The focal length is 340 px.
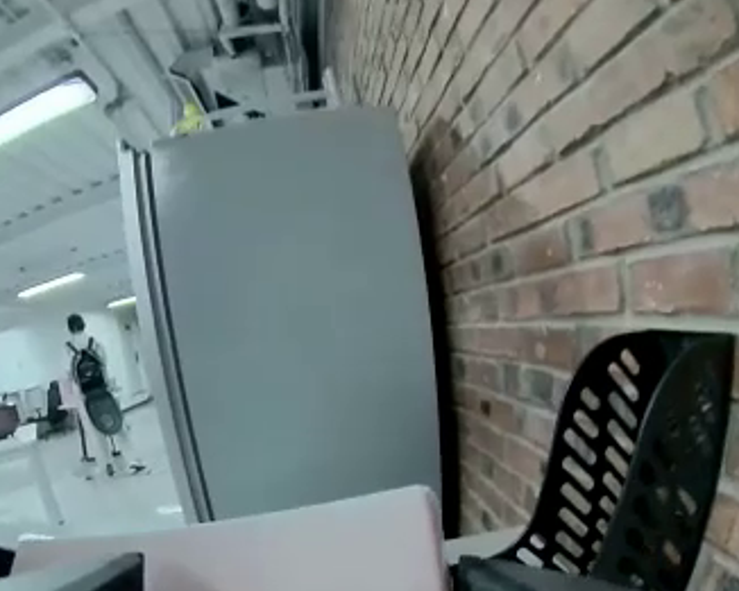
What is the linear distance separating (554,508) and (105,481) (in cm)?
365.1

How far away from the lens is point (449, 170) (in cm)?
66.5

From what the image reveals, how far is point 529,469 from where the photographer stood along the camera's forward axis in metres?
0.46

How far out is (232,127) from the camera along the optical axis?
2.063ft

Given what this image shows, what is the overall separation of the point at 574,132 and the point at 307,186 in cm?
43.6

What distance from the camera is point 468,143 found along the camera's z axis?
581 millimetres

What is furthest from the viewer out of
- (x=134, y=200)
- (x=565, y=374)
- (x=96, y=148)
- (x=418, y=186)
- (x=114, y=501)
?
(x=96, y=148)

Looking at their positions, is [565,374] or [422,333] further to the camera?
[422,333]

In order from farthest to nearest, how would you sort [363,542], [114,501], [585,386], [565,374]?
[114,501], [565,374], [585,386], [363,542]

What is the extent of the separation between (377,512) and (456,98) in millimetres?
655

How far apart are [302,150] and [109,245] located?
4.47 m

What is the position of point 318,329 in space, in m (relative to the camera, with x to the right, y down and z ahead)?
(-0.091, 0.060, 0.619)

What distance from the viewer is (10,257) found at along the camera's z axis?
3.05 m

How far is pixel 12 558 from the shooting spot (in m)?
0.10

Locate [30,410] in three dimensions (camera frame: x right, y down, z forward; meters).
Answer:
(-4.911, 1.370, 3.301)

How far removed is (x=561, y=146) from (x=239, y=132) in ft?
1.75

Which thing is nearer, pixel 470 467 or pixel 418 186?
pixel 470 467

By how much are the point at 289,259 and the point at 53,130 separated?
2.71 meters

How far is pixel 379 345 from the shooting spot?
2.088ft

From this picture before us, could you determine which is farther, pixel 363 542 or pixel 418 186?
pixel 418 186

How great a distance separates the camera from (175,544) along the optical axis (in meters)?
0.08

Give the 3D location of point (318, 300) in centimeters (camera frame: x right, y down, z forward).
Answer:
(-9.1, 0.7, 62.4)

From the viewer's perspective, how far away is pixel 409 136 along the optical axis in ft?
2.73
